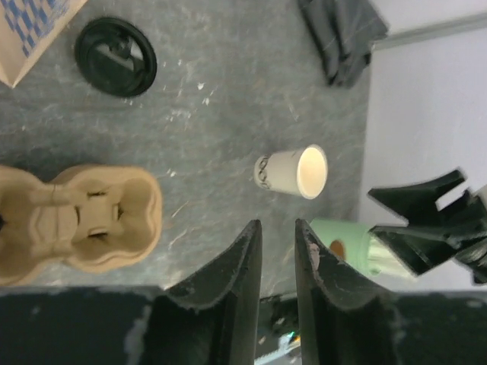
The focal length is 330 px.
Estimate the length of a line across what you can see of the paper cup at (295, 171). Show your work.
Real size ≈ 13.3 cm
Opposite edges: (254, 171), (326, 171)
Size in pixels = 326 − 254 = 72 px
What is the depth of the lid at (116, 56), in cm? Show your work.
Real size ≈ 9.0 cm
Opposite edges: (96, 87), (136, 28)
Size in pixels = √((136 − 96)² + (87 − 28)²) = 71 px
Depth = focal length × real size ÷ size in pixels = 330 × 9.0 ÷ 71 = 41.8 cm
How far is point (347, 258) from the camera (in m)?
0.673
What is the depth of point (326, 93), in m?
0.795
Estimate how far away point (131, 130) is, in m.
0.424
